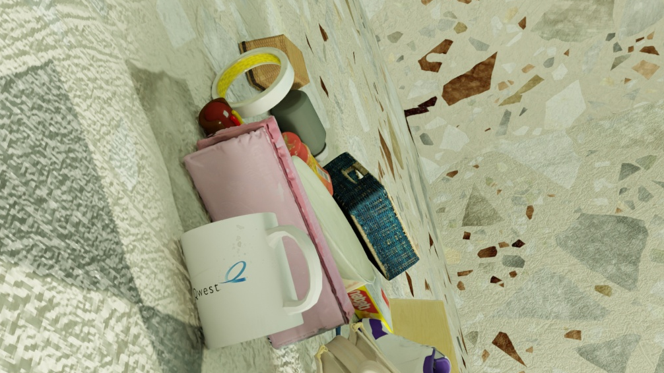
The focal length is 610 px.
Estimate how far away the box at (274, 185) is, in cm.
60.7
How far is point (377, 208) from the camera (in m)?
0.989
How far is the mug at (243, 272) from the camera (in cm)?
50.4
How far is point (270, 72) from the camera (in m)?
0.829
